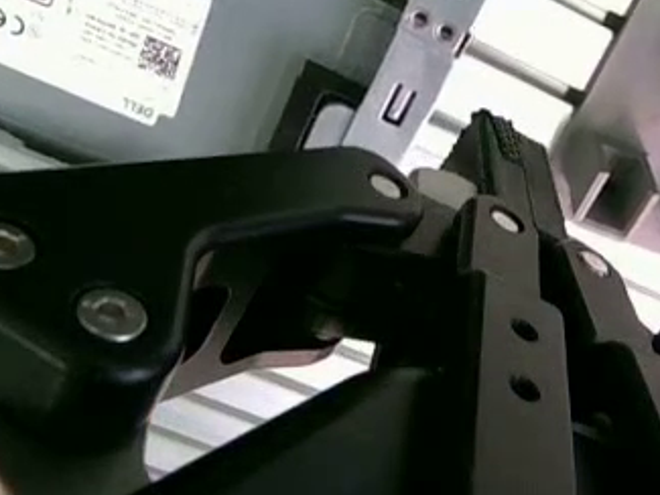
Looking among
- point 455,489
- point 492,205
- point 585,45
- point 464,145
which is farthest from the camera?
point 585,45

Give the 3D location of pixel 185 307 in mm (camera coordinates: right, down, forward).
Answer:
(-14, 6, 84)

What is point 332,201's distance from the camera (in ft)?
0.357

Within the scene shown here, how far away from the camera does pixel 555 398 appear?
0.085 metres

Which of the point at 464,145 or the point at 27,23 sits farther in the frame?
the point at 27,23

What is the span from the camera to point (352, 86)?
21.0 centimetres

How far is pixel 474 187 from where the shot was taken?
0.141m

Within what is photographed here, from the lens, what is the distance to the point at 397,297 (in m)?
0.115

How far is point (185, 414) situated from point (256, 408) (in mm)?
45

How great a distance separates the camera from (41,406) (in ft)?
0.250

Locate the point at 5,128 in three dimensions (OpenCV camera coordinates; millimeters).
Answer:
(-90, -34, 238)

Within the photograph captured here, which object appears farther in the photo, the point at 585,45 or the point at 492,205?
the point at 585,45

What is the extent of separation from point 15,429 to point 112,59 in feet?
0.526

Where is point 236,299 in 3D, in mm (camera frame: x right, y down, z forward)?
(-12, 6, 105)

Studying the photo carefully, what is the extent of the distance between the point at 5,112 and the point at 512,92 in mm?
226

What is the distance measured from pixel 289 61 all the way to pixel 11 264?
0.144 m

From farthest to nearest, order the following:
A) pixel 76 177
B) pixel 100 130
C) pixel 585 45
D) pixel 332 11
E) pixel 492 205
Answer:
pixel 585 45
pixel 100 130
pixel 332 11
pixel 492 205
pixel 76 177

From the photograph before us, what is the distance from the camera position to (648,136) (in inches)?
14.44

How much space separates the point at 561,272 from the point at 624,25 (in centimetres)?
26.1

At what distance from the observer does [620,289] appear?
0.123 metres

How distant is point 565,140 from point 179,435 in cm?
30.6

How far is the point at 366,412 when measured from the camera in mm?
84
